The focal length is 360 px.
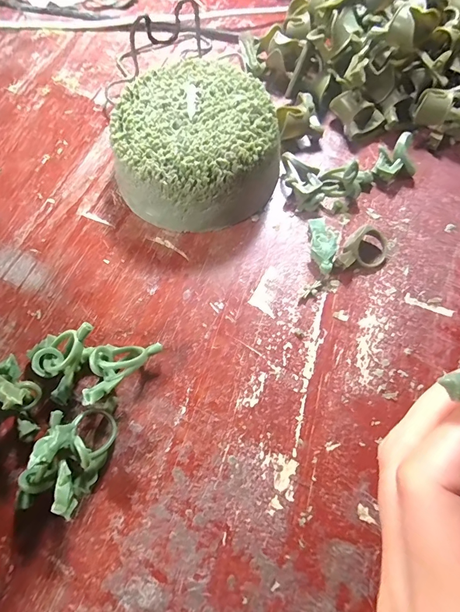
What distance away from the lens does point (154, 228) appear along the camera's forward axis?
0.241 m

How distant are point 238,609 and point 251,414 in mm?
87

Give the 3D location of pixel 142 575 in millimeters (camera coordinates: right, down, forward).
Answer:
(-41, 128, 172)

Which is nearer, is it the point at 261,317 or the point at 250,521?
the point at 250,521

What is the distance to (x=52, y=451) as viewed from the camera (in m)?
0.167

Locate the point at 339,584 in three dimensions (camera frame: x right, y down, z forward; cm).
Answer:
(5.1, 13.1, 17.0)

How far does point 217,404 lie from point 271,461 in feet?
0.134

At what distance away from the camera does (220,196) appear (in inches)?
8.51

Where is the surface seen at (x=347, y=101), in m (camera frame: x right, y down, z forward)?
(0.084, -0.146, 0.259)

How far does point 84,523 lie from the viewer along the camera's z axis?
18.0 cm

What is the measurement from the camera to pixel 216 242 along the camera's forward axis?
0.780ft

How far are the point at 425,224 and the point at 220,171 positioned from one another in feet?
0.465

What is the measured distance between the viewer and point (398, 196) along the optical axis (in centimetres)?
25.0

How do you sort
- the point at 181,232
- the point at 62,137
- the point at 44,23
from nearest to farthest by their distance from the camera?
the point at 181,232 < the point at 62,137 < the point at 44,23

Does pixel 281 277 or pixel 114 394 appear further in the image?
pixel 281 277

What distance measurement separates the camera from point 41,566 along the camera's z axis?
0.173 metres

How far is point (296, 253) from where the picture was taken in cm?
23.5

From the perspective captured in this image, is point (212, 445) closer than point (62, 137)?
Yes

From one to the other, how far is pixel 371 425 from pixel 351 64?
239mm

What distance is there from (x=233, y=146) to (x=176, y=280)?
0.282ft

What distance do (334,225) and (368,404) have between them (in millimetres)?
116

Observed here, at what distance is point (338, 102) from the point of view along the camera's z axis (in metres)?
0.263

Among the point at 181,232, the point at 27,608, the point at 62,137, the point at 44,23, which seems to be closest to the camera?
the point at 27,608
